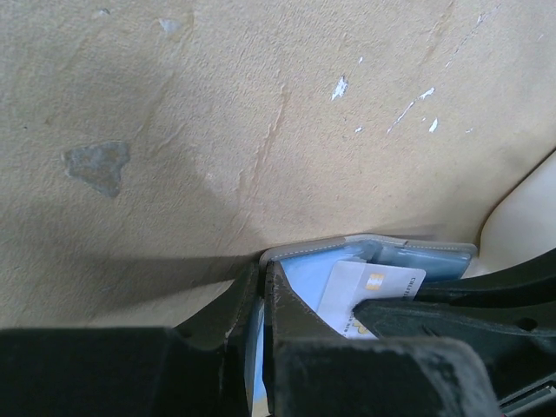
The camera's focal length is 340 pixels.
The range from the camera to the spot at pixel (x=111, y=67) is 0.08 m.
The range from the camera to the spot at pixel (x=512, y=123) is 0.22 m.
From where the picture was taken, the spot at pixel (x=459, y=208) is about 0.24 m away.
